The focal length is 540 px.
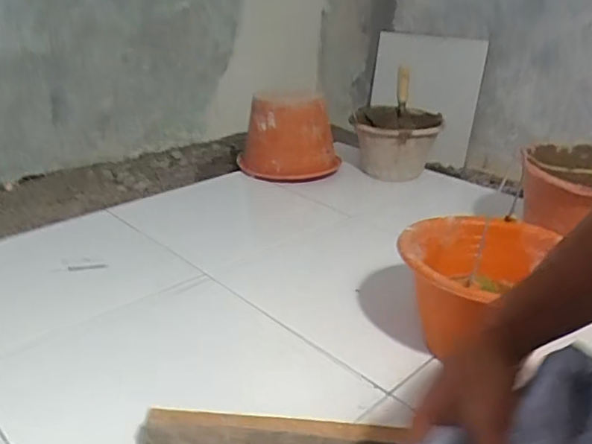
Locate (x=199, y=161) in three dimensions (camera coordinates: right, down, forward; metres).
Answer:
(-0.315, -0.198, 1.768)

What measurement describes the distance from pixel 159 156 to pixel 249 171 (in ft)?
1.50

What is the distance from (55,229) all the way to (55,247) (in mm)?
96

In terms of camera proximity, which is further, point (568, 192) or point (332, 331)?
point (332, 331)

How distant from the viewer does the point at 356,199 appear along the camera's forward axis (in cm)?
135.5

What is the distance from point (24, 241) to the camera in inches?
42.05

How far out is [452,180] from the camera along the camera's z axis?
1584 mm

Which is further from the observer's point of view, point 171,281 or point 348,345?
point 348,345

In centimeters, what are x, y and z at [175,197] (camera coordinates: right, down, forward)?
(-29.6, -6.0, 133.4)

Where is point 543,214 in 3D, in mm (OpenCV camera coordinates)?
(449, -13, 983)

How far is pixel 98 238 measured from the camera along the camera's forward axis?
111.3cm

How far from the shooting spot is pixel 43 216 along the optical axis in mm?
1389

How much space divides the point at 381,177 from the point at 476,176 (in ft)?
1.20

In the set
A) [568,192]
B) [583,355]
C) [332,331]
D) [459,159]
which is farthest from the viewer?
[459,159]

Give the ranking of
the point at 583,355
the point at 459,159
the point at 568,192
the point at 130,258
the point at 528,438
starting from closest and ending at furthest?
the point at 528,438
the point at 583,355
the point at 568,192
the point at 130,258
the point at 459,159

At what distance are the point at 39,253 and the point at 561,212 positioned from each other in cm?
96.3

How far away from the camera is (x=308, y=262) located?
4.007ft

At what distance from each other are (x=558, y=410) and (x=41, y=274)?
0.90 metres

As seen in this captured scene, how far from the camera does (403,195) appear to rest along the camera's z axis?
4.901 ft

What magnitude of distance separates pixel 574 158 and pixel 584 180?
0.883 ft

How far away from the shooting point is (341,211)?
1.28 metres

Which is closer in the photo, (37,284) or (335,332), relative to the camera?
(37,284)

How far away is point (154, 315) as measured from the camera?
1.00 meters
